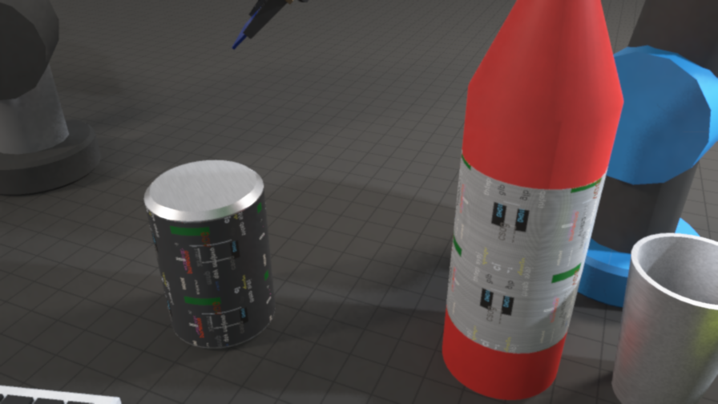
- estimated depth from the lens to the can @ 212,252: 357 millimetres
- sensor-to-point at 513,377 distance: 354 millimetres
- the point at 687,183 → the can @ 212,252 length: 325 millimetres
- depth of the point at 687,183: 411 millimetres
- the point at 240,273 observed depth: 374 millimetres
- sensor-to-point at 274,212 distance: 551 millimetres
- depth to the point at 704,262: 345 millimetres
